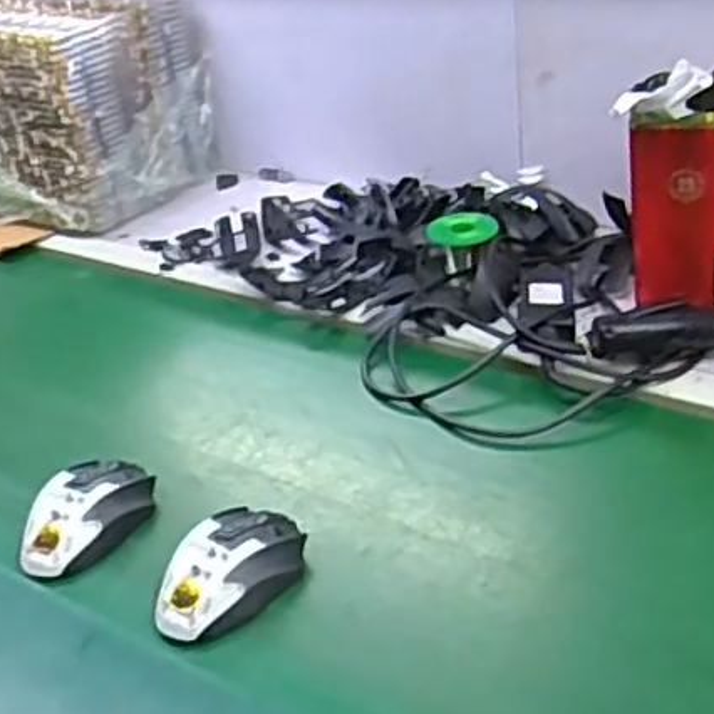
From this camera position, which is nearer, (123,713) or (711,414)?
(123,713)

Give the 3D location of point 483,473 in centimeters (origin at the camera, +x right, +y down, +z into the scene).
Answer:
(9.5, 8.7, 77.4)

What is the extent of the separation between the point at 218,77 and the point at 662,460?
2.628ft

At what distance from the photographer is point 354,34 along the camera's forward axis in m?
1.19

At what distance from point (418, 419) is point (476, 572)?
17.9cm

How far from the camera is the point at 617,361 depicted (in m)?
0.85

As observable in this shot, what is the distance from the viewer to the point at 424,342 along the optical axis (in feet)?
3.11

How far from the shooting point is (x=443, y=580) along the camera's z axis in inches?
27.35

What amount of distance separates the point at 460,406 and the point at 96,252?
0.54m

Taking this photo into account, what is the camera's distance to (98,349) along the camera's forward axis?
107.0 centimetres

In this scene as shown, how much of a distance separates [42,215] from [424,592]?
0.76m

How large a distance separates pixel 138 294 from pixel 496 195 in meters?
0.42

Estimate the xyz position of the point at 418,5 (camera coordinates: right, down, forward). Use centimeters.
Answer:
(6.8, -38.9, 111.5)

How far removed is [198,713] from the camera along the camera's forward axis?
606 millimetres

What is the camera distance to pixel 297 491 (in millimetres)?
776

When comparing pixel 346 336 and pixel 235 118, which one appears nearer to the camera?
pixel 346 336

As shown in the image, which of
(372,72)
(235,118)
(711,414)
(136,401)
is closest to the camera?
(711,414)

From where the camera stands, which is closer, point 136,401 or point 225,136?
point 136,401

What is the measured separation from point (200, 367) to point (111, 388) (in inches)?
3.42

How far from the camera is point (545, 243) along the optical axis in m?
1.02

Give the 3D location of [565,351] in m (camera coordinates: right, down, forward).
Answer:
(0.176, -0.005, 0.861)

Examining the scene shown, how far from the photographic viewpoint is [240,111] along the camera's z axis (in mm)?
1329

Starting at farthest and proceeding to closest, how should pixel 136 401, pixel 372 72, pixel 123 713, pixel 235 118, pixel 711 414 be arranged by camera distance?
pixel 235 118 → pixel 372 72 → pixel 136 401 → pixel 711 414 → pixel 123 713
